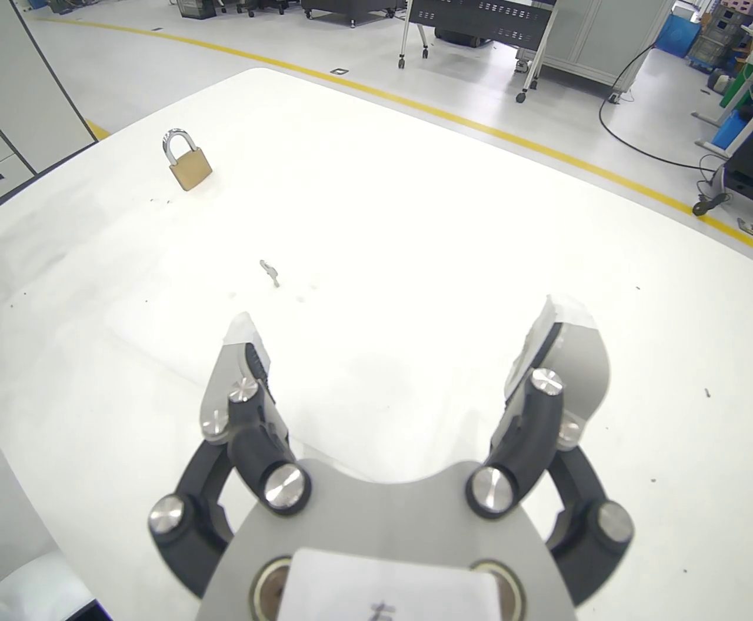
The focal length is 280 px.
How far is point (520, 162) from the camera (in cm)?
39.1
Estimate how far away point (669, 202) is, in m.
1.492
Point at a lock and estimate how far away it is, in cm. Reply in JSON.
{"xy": [188, 160], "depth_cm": 32.2}
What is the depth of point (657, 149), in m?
1.824
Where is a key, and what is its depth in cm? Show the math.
Pixel: (270, 271)
Edge pixels: (263, 259), (279, 284)
Span in the image = √((279 - 263)² + (284 - 259)²) = 30 px
Actual span ≈ 2.8 cm
Depth = focal length · actual span / span in the image = 280 · 2.8 / 30 = 26.1 cm
